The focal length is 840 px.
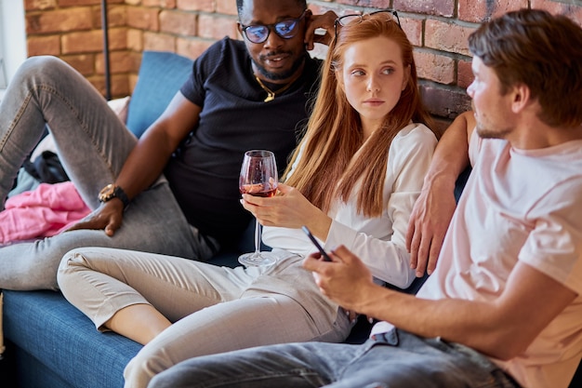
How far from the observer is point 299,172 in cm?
221

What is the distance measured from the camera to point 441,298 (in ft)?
5.52

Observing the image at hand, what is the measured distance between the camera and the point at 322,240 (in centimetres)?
195

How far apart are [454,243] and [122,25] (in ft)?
7.74

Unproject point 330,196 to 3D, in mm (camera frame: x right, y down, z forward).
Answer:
(99, 7, 2104)

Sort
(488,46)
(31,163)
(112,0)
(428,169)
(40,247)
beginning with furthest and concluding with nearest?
(112,0)
(31,163)
(40,247)
(428,169)
(488,46)

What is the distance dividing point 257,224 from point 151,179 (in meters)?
0.58

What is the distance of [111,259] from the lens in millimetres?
2227

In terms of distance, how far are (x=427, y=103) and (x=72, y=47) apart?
5.88 ft

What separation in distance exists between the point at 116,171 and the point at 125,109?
557mm

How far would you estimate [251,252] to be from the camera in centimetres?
252

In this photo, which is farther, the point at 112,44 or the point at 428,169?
the point at 112,44

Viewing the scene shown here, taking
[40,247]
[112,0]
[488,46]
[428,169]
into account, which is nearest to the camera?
[488,46]

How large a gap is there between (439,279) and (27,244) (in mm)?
1329

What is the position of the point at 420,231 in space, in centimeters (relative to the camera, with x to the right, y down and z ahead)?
(29, 8, 187)

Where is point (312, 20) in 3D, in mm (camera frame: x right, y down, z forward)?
(64, -507, 2453)

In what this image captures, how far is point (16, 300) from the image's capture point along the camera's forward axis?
2402mm

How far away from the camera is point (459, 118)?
205cm

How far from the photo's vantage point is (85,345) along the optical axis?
2117mm

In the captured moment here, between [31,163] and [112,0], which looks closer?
[31,163]

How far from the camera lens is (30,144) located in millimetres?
2584

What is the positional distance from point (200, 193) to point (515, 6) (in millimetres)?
1088
